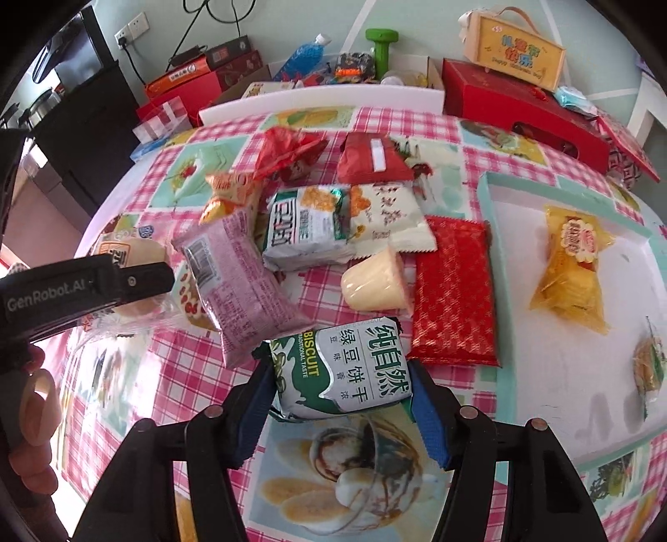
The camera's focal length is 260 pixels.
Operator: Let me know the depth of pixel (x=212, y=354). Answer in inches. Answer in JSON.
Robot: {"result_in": 6.5}
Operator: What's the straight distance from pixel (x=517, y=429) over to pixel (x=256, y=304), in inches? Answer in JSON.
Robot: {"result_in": 5.5}
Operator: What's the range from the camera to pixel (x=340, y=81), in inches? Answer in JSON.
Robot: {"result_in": 14.7}
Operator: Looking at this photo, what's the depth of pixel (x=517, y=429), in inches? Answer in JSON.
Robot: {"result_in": 2.5}
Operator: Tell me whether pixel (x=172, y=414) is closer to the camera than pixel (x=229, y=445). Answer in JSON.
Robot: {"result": false}
